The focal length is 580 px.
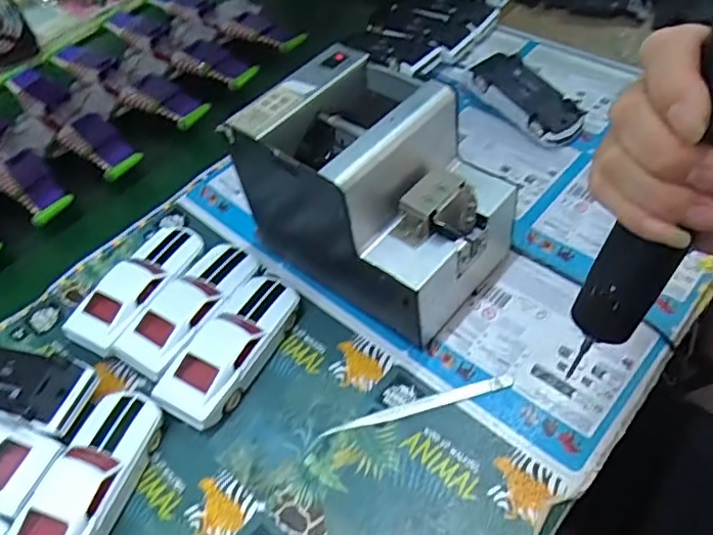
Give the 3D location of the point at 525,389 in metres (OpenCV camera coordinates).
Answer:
(0.121, 0.088, 0.418)

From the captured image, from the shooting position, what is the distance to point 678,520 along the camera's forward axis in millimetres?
503

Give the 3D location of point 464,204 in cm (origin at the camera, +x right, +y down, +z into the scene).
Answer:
(7.7, -4.5, 41.2)

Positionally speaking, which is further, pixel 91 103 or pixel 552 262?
pixel 91 103

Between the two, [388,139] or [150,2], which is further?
[150,2]

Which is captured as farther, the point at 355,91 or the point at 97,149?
the point at 97,149

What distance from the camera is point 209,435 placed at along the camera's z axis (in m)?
0.43

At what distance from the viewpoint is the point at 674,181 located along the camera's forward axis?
237mm

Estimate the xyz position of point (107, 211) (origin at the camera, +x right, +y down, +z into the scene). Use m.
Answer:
(-0.273, -0.062, 0.639)

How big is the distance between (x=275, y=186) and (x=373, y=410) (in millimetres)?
181

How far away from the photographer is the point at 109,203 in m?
0.64

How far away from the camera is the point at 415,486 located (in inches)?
15.17

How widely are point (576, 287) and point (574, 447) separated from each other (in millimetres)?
133

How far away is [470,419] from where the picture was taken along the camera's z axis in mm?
409

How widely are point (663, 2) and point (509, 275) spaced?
1.429 feet

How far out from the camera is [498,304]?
0.47 metres

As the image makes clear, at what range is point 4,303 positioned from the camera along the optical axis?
22.89 inches

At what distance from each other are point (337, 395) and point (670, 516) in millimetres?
320

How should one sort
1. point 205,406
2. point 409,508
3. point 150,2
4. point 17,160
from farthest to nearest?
point 150,2 → point 17,160 → point 205,406 → point 409,508

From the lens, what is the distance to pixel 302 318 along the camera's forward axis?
0.48 m

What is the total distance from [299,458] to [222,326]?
0.374 feet

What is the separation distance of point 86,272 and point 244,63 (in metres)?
0.33

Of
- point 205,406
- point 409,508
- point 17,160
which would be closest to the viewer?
point 409,508
